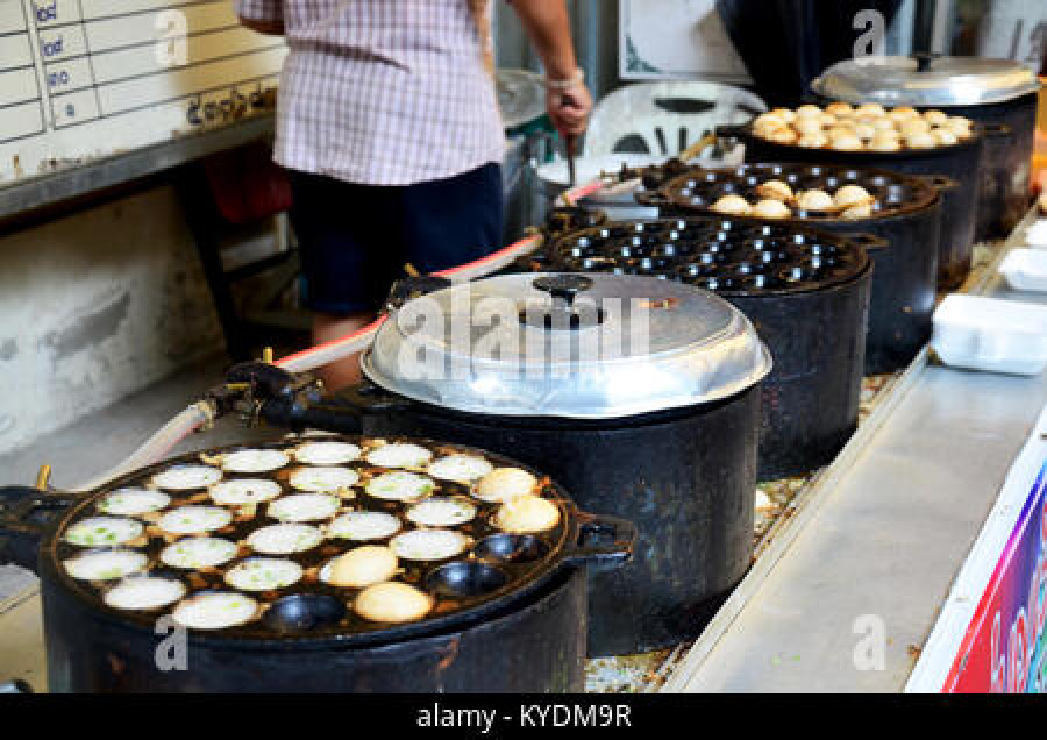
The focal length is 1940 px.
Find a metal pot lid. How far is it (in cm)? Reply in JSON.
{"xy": [568, 347], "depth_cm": 157.2}
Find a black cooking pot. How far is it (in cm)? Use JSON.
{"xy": [606, 438], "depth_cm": 152.6}
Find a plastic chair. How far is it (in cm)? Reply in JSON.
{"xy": [666, 115], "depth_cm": 486.5}
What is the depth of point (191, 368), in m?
4.664
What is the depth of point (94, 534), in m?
1.376
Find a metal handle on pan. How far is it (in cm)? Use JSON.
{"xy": [601, 543], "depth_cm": 139.0}
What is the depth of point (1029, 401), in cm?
217.1
